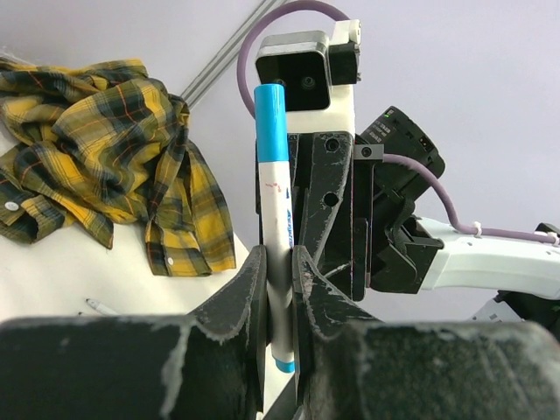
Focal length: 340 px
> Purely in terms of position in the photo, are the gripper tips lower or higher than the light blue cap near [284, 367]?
Higher.
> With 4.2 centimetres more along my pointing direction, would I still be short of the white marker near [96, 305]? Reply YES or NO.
YES.
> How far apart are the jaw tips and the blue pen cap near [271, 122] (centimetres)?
5.6 centimetres.
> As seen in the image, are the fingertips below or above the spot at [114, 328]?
Above.
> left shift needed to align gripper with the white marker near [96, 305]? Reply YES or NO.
YES.
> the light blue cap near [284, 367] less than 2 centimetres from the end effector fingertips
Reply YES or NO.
NO.
